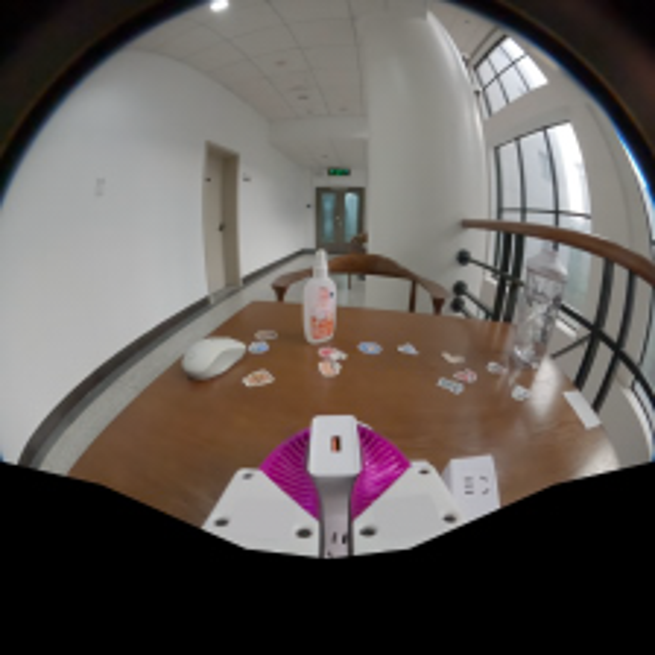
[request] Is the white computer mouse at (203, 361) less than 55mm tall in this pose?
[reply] Yes.
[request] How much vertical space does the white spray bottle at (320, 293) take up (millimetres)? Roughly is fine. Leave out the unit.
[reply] 122
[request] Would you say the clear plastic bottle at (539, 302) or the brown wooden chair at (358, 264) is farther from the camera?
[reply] brown wooden chair
